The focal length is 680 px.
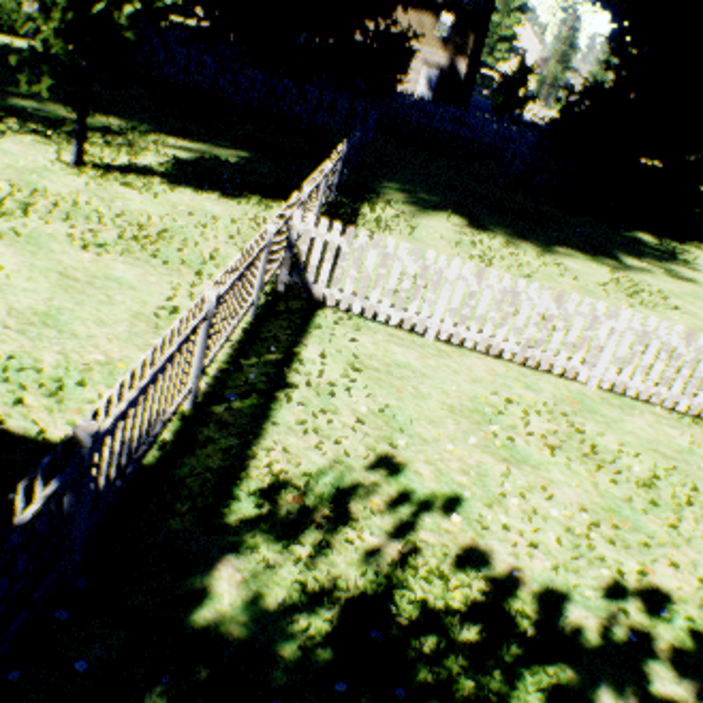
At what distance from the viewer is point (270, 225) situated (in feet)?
28.2

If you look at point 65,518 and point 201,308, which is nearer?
point 65,518

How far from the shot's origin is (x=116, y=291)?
8.77 m

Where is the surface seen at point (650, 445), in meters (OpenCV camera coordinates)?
(3.93, 1.22, 9.01)

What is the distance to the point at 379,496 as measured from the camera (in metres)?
6.49

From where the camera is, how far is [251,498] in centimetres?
598

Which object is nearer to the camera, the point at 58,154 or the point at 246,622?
the point at 246,622

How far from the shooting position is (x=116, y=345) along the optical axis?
25.0 ft

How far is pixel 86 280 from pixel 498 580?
6196 millimetres

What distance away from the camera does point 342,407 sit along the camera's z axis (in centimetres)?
775

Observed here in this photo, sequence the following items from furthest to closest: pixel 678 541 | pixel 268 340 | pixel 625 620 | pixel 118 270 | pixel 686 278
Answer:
pixel 686 278, pixel 118 270, pixel 268 340, pixel 678 541, pixel 625 620

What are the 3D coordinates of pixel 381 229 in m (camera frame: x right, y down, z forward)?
(0.65, -2.68, 14.85)

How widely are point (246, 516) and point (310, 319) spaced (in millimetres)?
4283

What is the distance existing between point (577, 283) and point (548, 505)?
30.6 feet

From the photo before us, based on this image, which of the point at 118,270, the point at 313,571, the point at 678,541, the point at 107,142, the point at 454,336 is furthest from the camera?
the point at 107,142

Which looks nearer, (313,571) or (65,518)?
(65,518)

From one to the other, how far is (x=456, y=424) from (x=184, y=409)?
3162 millimetres

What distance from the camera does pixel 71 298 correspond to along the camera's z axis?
830 cm

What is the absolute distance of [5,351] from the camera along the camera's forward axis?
6.93m

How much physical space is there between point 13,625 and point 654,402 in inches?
349

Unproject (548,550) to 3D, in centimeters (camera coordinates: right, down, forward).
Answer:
(184, 185, 646)

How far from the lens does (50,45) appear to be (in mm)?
11326

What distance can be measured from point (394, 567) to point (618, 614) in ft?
6.60
